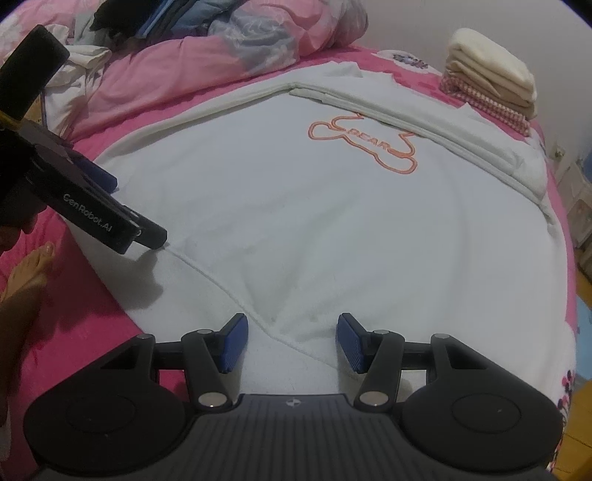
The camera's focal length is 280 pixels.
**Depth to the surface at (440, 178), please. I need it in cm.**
Approximately 26.7cm

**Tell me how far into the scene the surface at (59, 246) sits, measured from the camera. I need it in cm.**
Approximately 20.5cm

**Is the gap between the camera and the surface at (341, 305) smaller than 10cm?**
No

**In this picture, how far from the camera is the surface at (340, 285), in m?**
Approximately 0.193m

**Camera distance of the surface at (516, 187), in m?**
Approximately 0.267m

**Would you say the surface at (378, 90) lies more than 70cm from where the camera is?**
No

